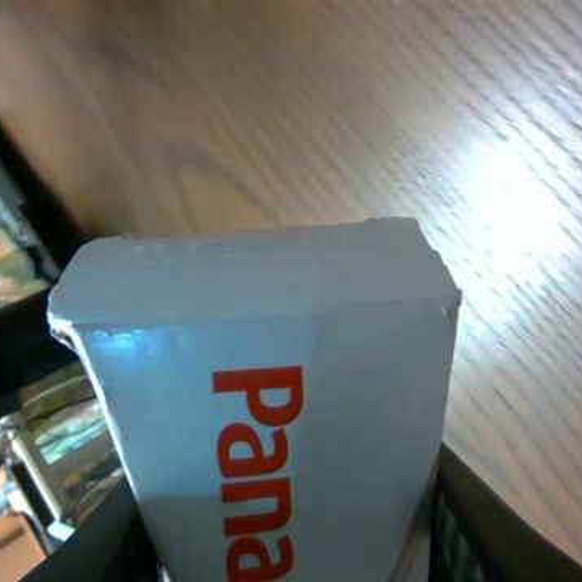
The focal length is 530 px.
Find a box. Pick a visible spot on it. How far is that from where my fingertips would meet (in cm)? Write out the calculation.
Where the fingertips would meet: pixel (280, 481), depth ~ 9.5 cm
Box: pixel (262, 340), depth ~ 6.0 cm
Ahead = object depth - fingertip depth = 6.0 - 9.5 = -3.5 cm
Right of the fingertips ~ -0.2 cm
Down from the fingertips ~ -2.9 cm
Straight-line distance = sqrt(ahead**2 + right**2 + down**2) = sqrt((-3.5)**2 + (-0.2)**2 + (-2.9)**2) = 4.5 cm
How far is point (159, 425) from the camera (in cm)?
6.4
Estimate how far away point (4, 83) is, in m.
0.41
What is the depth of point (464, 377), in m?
0.19
